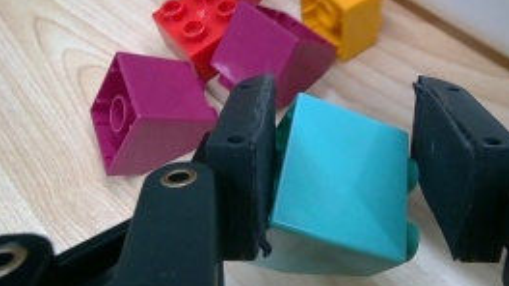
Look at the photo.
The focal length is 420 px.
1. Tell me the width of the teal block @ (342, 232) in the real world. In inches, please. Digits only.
1.1
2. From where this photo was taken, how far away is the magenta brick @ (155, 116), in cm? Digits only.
13.5
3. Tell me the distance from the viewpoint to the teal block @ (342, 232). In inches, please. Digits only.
3.3
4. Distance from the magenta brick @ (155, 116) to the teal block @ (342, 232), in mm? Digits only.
79
